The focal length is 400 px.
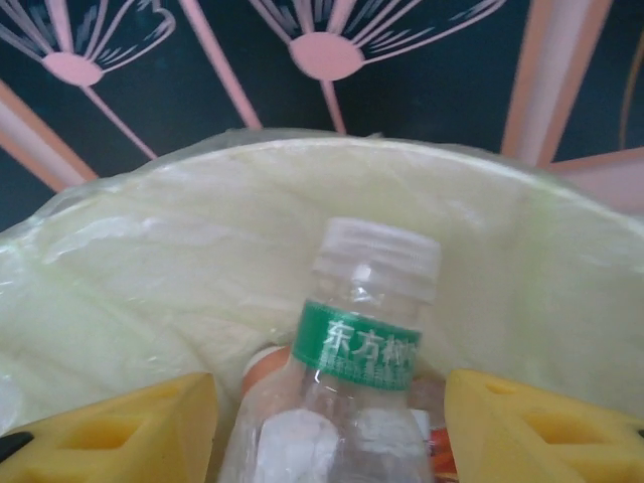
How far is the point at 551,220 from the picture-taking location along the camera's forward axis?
0.103 metres

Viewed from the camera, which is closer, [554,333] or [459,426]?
[459,426]

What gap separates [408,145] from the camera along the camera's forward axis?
112mm

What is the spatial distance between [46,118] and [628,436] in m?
0.323

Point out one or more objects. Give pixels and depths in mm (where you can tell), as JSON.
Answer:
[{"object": "clear plastic bottle", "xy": [367, 343]}, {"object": "yellowish liner", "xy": [202, 262], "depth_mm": 162}]

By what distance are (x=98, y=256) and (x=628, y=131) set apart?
14.12 inches

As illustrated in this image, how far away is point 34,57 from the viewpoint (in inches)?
8.86

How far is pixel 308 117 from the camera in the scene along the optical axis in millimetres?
270

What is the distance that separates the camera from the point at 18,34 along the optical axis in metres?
0.214

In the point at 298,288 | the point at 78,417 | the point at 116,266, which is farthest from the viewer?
the point at 298,288

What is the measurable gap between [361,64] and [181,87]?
112mm

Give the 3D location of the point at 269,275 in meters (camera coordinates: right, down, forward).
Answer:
(-0.023, 0.013, 0.176)

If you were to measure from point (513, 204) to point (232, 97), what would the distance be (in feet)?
0.660

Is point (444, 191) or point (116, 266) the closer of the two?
point (444, 191)

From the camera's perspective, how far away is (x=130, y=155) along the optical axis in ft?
0.949

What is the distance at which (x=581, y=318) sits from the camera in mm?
117

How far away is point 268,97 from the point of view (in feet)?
0.837

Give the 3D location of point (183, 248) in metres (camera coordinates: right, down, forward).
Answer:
(-0.053, 0.001, 0.152)
